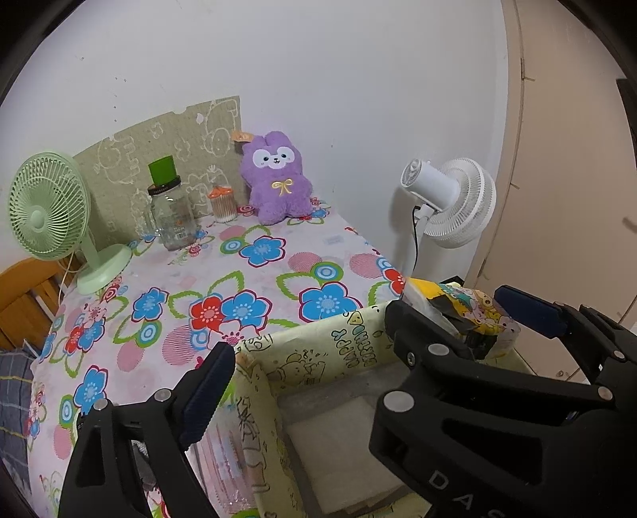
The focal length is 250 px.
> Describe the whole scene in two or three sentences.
A table covered with a flower-patterned cloth stands against a white wall, with a green fan, a glass jar with a green top, a small orange-lidded container and a purple plush toy on it. A white fan is to the right, near a pale door, and a yellow printed bin with a liner sits in front. Black gripper jaws fill the lower part of the view.
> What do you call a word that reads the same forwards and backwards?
A palindrome
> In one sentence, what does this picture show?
A robot gripper's black jaws are in front of a table with a colourful floral cloth, holding fans, jars and a purple plush toy, with a yellow printed bin nearby.
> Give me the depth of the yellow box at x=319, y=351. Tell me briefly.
The yellow box at x=319, y=351 sits about 17.8 cm away.
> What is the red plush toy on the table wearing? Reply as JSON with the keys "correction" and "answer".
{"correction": "The plush toy is purple, not red.", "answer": "a small yellow bow"}
